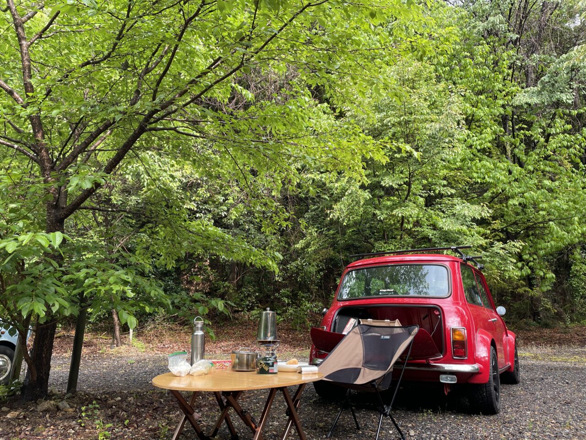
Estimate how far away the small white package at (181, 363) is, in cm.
304.5
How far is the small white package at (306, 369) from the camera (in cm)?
325.2
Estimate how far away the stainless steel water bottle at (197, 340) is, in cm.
319.9
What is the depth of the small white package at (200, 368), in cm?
306.2
